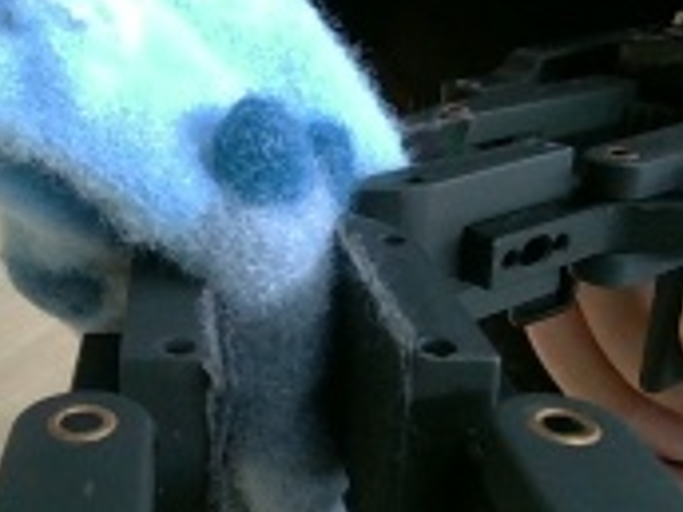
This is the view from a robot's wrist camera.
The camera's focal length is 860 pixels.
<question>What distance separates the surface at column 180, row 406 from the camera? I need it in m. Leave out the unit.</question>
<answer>0.074</answer>
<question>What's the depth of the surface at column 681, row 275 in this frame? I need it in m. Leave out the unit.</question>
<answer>0.159</answer>
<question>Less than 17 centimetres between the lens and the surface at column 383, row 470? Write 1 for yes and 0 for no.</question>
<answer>1</answer>
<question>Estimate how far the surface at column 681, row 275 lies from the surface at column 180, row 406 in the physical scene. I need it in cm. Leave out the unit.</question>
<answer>11.1</answer>
